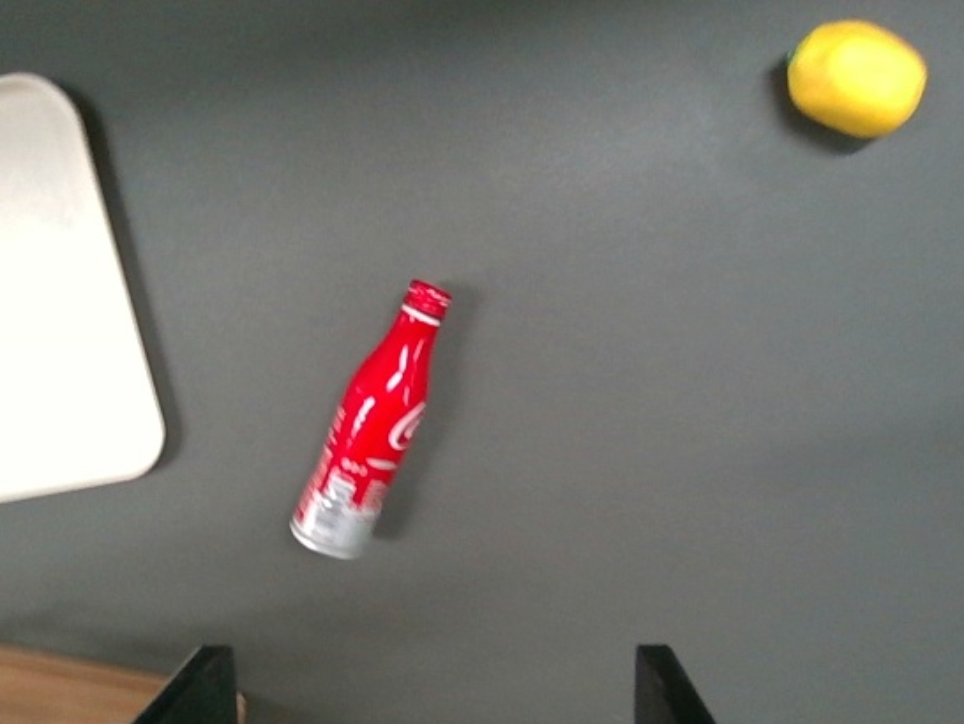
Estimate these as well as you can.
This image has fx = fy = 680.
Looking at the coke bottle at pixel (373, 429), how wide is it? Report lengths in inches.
2.0 in
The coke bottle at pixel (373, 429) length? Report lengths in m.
0.187 m
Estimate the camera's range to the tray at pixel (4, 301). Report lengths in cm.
45.5 cm
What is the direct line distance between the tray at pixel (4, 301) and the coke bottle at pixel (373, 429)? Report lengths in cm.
27.0 cm
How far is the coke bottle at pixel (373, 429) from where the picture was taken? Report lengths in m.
0.428 m
